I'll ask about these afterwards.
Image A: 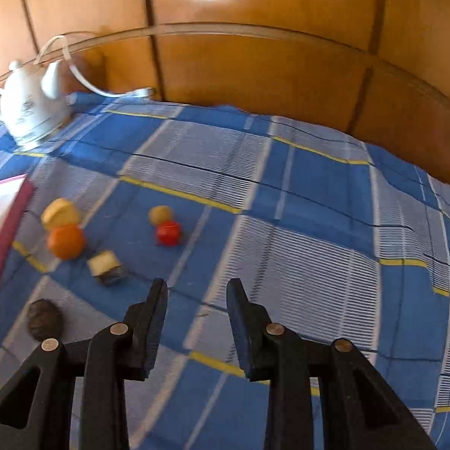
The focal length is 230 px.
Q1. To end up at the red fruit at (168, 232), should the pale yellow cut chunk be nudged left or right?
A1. Right.

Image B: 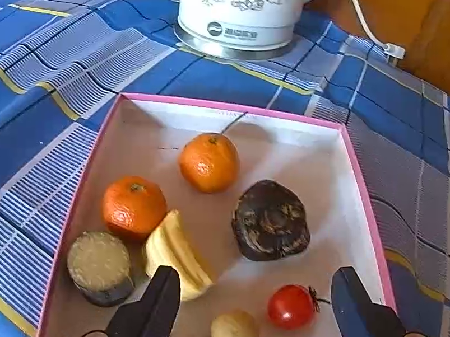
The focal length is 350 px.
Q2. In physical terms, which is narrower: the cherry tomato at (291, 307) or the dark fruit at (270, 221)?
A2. The cherry tomato.

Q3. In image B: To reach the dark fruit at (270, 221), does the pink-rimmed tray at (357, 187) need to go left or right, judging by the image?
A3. Left.

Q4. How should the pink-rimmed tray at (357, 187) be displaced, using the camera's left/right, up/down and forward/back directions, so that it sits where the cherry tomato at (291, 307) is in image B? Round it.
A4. Left 0.05 meters, then down 0.06 meters, then back 0.07 meters.

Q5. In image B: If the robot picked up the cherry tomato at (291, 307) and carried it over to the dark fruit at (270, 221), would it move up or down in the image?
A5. Up.

